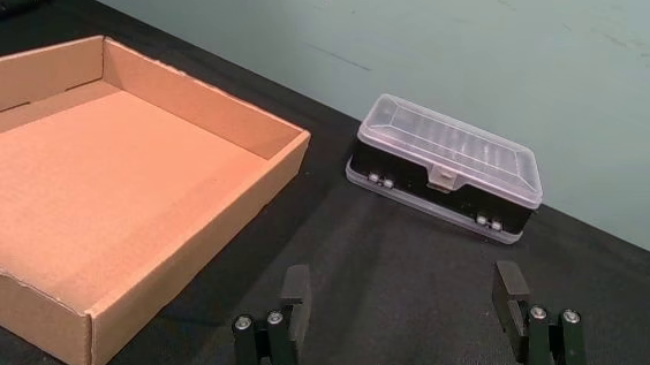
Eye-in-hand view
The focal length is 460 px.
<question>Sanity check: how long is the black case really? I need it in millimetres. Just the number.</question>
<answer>154</answer>
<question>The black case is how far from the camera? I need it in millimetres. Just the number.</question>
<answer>360</answer>
